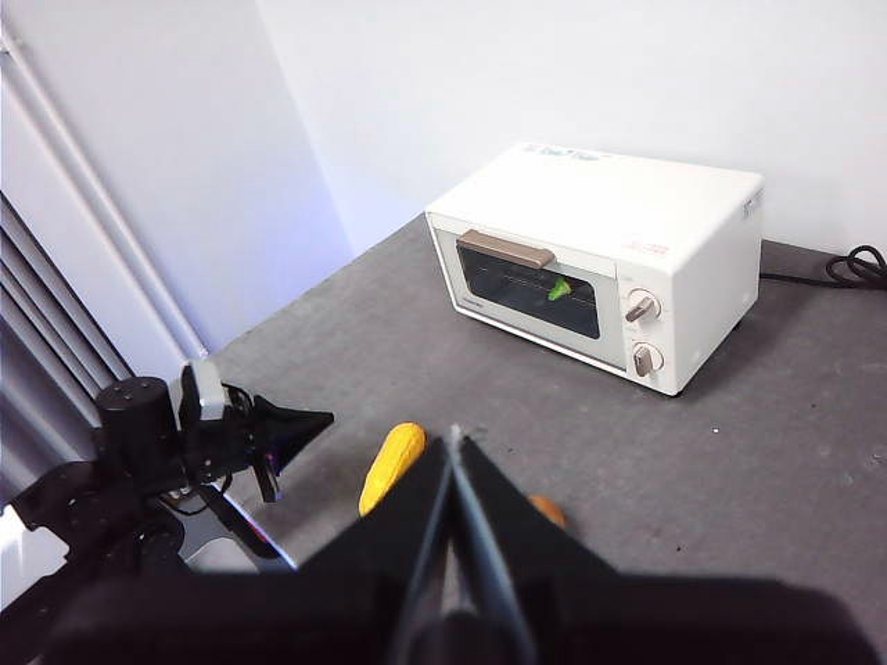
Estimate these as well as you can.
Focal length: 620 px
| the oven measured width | 0.271 m |
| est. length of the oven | 0.415 m |
